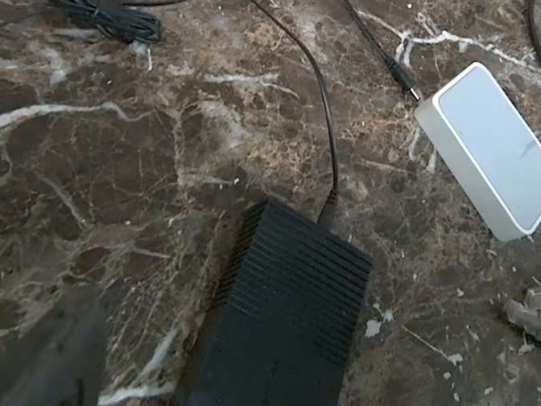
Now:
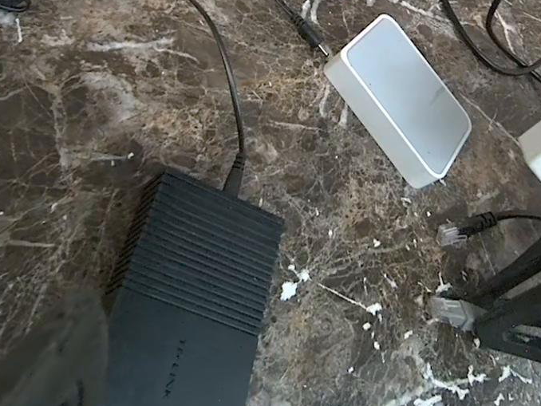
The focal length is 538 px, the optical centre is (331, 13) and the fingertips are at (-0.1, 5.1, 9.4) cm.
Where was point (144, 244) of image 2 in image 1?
[246, 266]
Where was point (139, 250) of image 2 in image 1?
[241, 271]
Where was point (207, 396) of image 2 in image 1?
out of view
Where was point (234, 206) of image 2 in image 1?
[326, 239]
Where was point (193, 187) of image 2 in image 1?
[290, 216]
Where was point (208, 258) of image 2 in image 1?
[302, 286]
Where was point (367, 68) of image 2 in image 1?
[457, 115]
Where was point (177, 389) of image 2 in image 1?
out of view
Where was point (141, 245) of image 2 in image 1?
[243, 267]
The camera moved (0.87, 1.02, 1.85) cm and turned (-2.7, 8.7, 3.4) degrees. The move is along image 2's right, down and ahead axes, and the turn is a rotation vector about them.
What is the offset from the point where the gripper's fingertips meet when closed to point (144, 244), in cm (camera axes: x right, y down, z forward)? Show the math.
Match in image 1: (246, 266)
Lens distortion: small
Without the rotation = (246, 266) rotated by (2.7, -8.7, -3.4) degrees = (177, 251)
Parallax in x = 177 - 144 = 33 px
Pixels from centre = 177 - 331 = -154 px
Depth = (focal length × move right - pixels from centre × move ahead) / parallax = (538 × 0.87 - (-154) × 1.85) / 33 = (468.06 - (-284.9)) / 33 = 752.96 / 33 = 22.8 cm
Right of the camera ≈ -7.9 cm
Down from the camera ≈ 9.2 cm
From the fingertips = (right, down, depth) - fingertips = (-7.9, 9.2, 22.8) - (-0.1, 5.1, 9.4) = (-7.8, 4.1, 13.4) cm
Between the fingers? no
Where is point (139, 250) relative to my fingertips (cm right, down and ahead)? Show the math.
Match in image 1: (241, 271)
Lens distortion: small
Without the rotation = (241, 271) rotated by (2.7, -8.7, -3.4) degrees = (172, 256)
Parallax in x = 172 - 139 = 33 px
Pixels from centre = 172 - 331 = -159 px
Depth = (focal length × move right - pixels from centre × move ahead) / parallax = (538 × 0.87 - (-159) × 1.85) / 33 = (468.06 - (-294.15)) / 33 = 762.21 / 33 = 23.1 cm
Right of the camera ≈ -8.3 cm
Down from the camera ≈ 9.5 cm
From the fingertips = (right, down, depth) - fingertips = (-8.3, 9.5, 23.1) - (-0.1, 5.1, 9.4) = (-8.2, 4.4, 13.7) cm
Between the fingers? no
